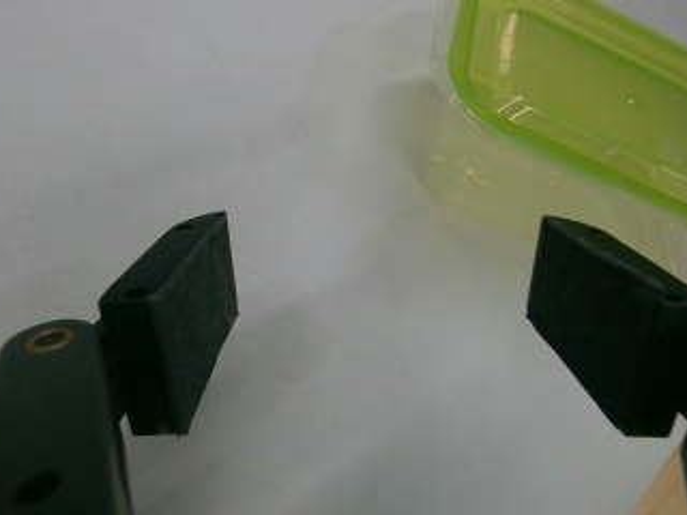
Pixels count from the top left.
From where the picture was taken, the spot at pixel (224, 481) is about 11cm away.
The image puts the spot at pixel (647, 35) at a depth of 19cm.
The depth of the spot at pixel (441, 164) is 19cm.
In this image, the depth of the spot at pixel (16, 383) is roughly 6cm.
The segment joining the spot at pixel (16, 383) and the spot at pixel (441, 164) has a length of 16cm.
The vector from the spot at pixel (647, 35) to the spot at pixel (673, 361) has a length of 18cm.
